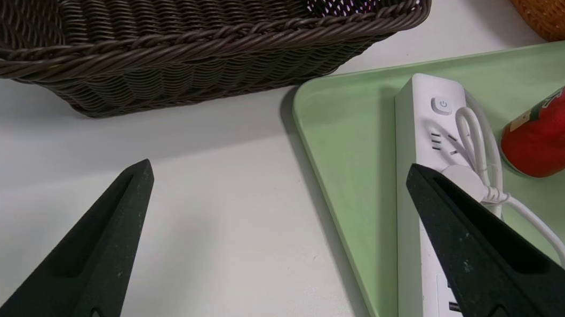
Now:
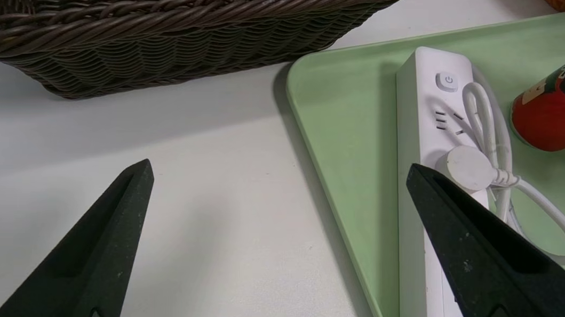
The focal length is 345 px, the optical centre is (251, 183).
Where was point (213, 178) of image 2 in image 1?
[224, 192]
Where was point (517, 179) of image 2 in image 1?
[507, 196]
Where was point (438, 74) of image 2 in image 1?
[433, 98]
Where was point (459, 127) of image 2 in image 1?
[453, 148]
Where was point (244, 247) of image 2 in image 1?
[252, 256]
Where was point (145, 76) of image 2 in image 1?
[164, 97]
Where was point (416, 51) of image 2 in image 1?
[413, 78]
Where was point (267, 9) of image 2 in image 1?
[277, 41]
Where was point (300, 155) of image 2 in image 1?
[305, 172]
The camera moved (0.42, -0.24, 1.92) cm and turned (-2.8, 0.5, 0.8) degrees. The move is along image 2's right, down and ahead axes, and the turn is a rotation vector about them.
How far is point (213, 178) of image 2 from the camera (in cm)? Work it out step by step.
In image 1: (224, 192)
Lens distortion: small
Without the rotation = (224, 192) rotated by (2.8, -0.5, -0.8) degrees = (221, 176)
Disparity in x = 221 - 213 = 8 px, too small to triangulate
Depth ≈ 24.8 cm
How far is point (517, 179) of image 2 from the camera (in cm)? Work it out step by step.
In image 1: (507, 196)
Lens distortion: small
Without the rotation = (507, 196) rotated by (2.8, -0.5, -0.8) degrees = (502, 176)
Disparity in x = 502 - 517 = -15 px
Pixels from centre = 502 - 251 = 251 px
Depth = (focal length * move right - pixels from centre * move ahead) / disparity = (345 * 0.42 - 251 * 1.92) / (-15) = (144.9 - 481.92) / (-15) = -337.02 / (-15) = 22.5 cm
